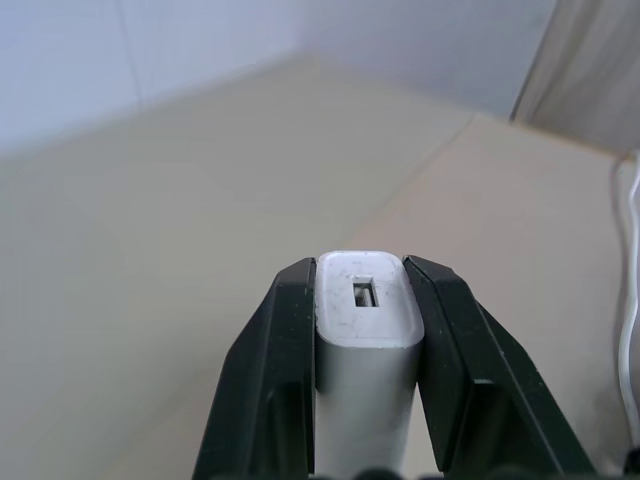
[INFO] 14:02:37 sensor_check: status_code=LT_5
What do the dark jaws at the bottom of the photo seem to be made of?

Black plastic

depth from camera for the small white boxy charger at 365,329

74 millimeters.

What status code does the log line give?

The log line gives the status code LT_5.

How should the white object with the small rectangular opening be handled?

Grip it gently by its sides and keep anything from poking into the opening.

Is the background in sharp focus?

No, the background surfaces look soft and blurry.

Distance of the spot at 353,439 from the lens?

84 millimeters.

